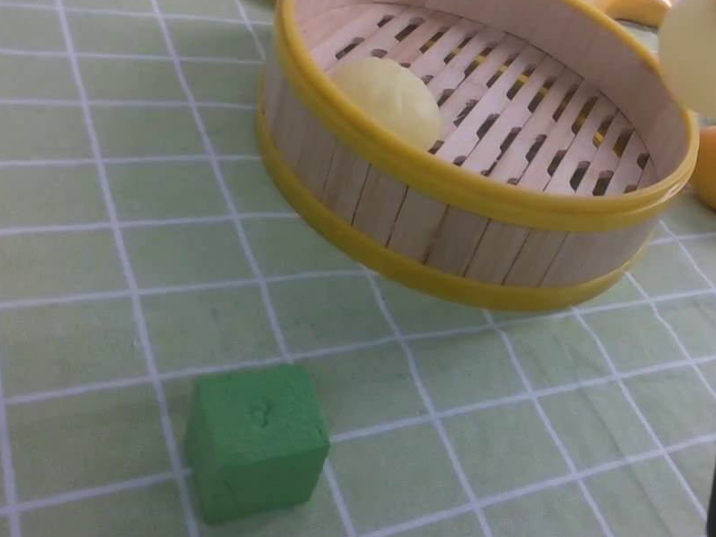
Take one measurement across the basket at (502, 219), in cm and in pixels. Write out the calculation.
Actual size: about 18.7 cm
Opposite edges: (273, 41), (656, 216)
Size in pixels = sqrt((656 - 273)^2 + (216 - 41)^2) = 421 px
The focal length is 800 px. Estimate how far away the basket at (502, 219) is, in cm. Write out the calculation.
Distance = focal length * actual size / size in pixels = 800 * 18.7 / 421 = 35.5 cm
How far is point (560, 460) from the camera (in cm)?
32.1
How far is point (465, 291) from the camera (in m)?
0.357
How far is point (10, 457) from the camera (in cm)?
25.0
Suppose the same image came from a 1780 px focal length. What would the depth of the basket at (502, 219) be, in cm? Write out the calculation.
Distance = focal length * actual size / size in pixels = 1780 * 18.7 / 421 = 79.1 cm
